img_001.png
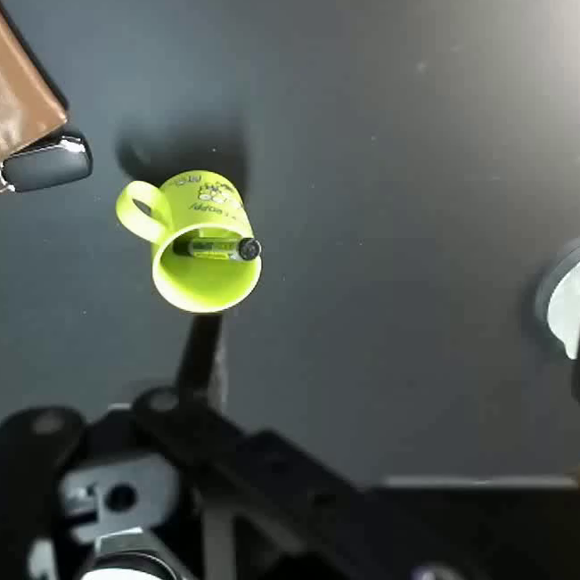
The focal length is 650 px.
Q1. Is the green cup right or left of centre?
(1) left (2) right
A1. (1)

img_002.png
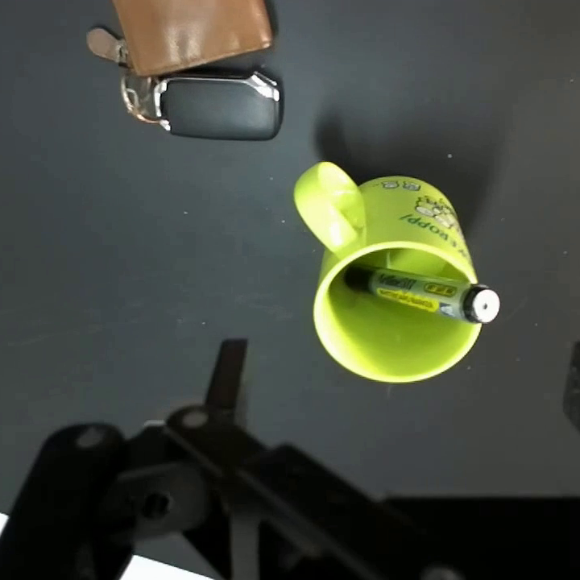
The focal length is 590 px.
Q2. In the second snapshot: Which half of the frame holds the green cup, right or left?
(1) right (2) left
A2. (1)

